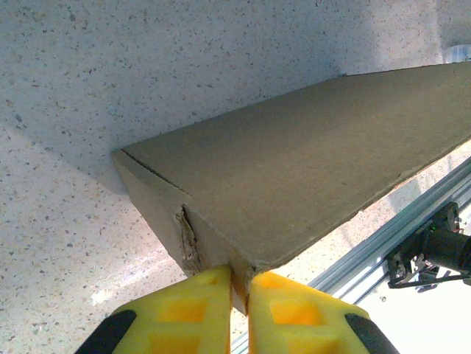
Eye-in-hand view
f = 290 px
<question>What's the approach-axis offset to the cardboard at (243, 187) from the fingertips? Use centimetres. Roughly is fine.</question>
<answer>Looks like 4 centimetres.</answer>
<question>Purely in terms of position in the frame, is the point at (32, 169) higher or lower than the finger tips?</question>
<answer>The point at (32, 169) is higher in the frame.</answer>
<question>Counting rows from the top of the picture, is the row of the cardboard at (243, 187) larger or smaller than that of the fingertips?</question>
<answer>The row number is smaller for the cardboard at (243, 187).</answer>
